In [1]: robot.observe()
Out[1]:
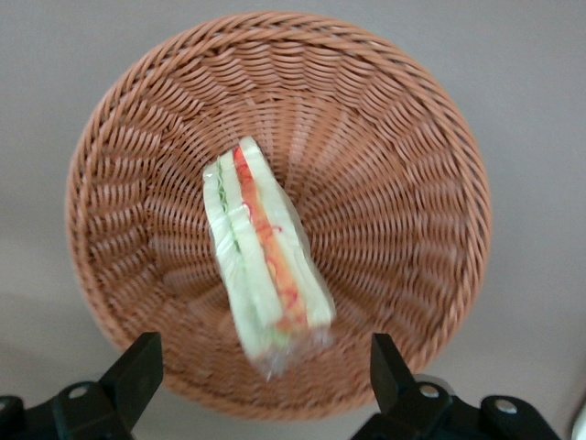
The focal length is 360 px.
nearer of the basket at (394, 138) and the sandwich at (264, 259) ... The sandwich.
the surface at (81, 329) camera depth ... 335mm.
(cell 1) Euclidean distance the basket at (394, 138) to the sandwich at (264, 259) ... 138mm.
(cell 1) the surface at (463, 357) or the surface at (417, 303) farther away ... The surface at (463, 357).
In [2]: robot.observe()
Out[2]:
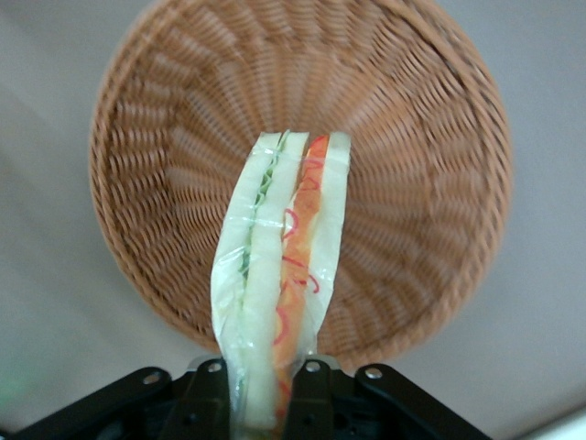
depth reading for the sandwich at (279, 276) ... 132mm.
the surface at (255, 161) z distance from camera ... 161mm.
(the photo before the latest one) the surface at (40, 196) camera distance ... 302mm.
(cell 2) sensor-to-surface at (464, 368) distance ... 320mm.
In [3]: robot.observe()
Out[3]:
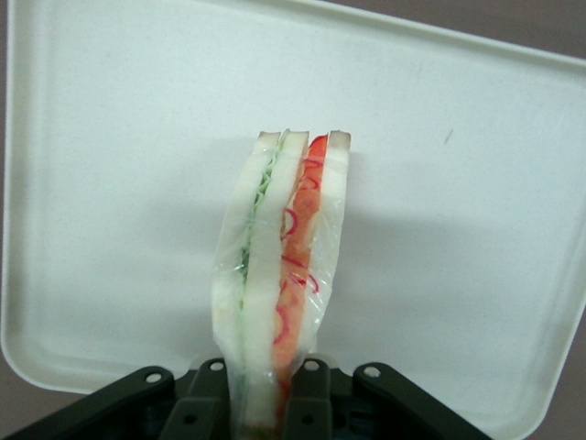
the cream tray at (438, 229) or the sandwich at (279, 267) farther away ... The cream tray.
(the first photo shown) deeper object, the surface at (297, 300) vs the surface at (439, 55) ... The surface at (439, 55).
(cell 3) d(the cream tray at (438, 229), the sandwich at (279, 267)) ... 153mm.
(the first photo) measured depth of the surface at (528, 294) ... 309mm.
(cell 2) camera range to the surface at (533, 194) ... 266mm.
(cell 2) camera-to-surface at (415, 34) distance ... 212mm.
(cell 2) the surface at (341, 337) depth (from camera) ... 291mm.
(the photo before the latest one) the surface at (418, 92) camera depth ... 241mm.
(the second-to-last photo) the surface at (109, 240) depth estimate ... 278mm.
